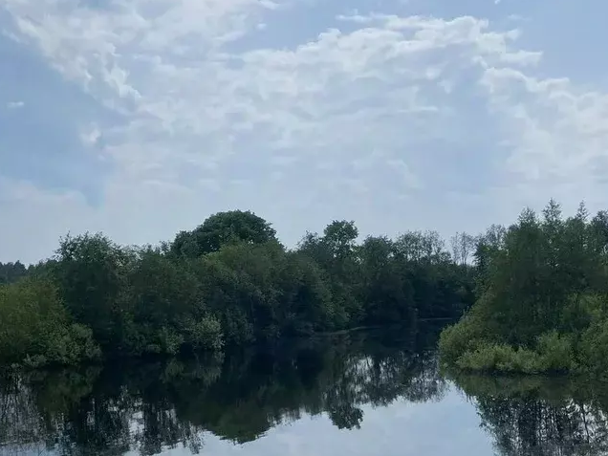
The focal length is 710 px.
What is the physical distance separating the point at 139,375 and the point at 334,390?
16.3 metres

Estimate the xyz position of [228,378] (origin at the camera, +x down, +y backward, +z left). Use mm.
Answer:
(10177, -47395, 5094)

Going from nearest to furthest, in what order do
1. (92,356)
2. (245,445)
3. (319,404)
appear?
(245,445) < (319,404) < (92,356)

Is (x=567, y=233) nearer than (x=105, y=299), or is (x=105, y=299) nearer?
(x=567, y=233)

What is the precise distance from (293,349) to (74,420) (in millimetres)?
39187

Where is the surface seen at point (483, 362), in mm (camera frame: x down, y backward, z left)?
(8179, -43480, -10805)

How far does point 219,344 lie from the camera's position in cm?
6575

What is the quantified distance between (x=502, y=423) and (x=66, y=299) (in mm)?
41104

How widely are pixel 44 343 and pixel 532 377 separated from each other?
34.6m

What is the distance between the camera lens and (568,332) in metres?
42.8

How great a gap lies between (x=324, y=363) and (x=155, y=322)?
16.8 metres

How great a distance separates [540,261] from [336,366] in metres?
16.6

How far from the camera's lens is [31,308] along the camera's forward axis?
53.2 m

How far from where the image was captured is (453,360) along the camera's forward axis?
48.1m

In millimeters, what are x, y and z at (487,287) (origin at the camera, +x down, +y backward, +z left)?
(4164, -50317, -12734)

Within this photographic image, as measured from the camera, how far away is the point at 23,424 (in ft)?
94.2

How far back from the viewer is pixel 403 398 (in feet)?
122

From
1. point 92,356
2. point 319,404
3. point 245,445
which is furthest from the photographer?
point 92,356

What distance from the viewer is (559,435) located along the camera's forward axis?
2584cm

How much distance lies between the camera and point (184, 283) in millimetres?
64282

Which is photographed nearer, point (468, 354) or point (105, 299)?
point (468, 354)

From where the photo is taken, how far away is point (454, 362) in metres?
47.7

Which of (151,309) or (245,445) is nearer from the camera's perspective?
(245,445)
